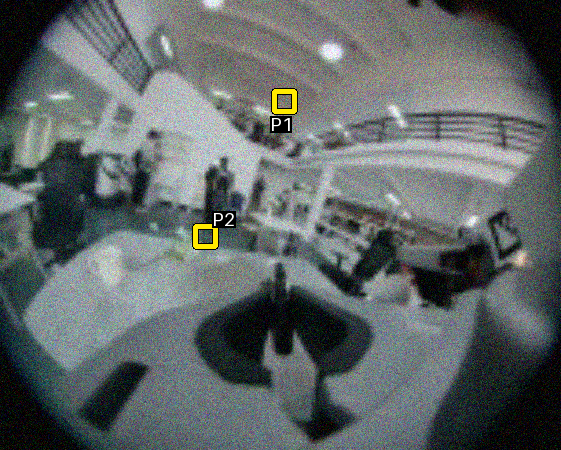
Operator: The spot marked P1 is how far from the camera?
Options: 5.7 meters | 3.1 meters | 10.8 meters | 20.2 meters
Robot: 5.7 meters
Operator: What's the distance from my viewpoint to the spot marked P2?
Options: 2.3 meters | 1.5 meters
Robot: 2.3 meters
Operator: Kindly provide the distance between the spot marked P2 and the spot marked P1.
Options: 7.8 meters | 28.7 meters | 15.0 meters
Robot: 7.8 meters
